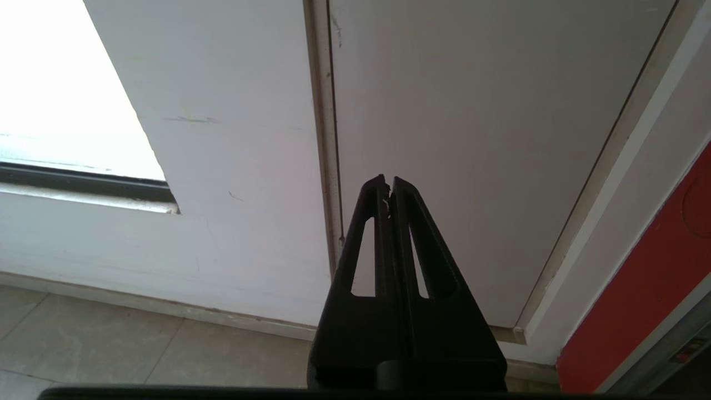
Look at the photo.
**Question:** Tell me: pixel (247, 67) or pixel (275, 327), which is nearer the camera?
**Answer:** pixel (247, 67)

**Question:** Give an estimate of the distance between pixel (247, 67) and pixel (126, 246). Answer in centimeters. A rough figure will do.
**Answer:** 77cm

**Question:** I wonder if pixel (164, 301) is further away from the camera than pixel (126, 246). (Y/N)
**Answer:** Y

